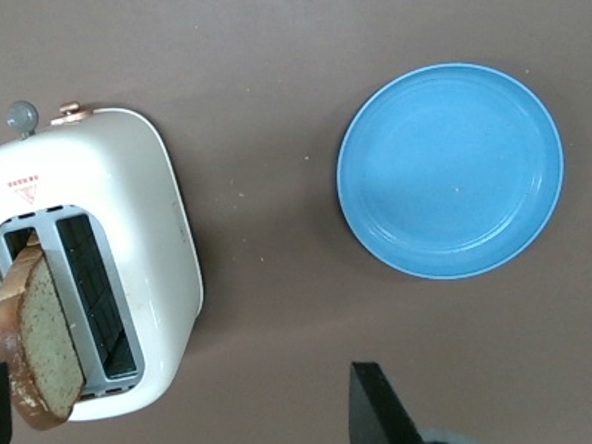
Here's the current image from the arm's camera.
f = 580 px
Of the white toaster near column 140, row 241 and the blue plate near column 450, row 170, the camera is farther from the blue plate.
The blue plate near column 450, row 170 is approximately 20 cm in width.
